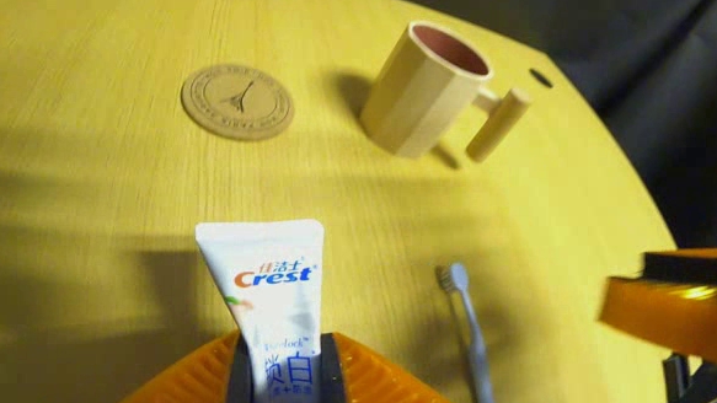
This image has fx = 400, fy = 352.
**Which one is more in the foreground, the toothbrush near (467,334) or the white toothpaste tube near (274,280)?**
The white toothpaste tube

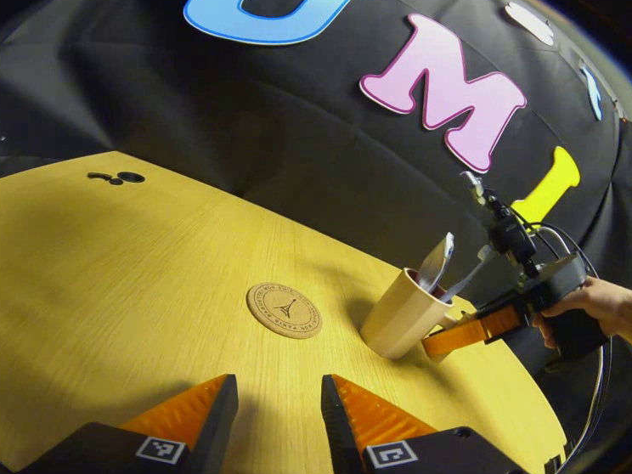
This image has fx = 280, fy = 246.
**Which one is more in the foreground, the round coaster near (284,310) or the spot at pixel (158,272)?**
The spot at pixel (158,272)

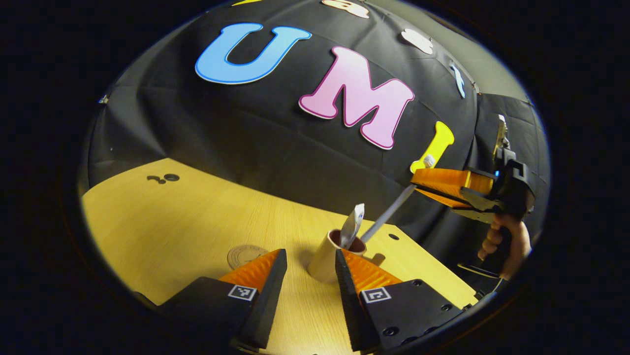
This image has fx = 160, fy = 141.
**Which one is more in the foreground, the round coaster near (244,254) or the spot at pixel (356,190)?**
The round coaster near (244,254)

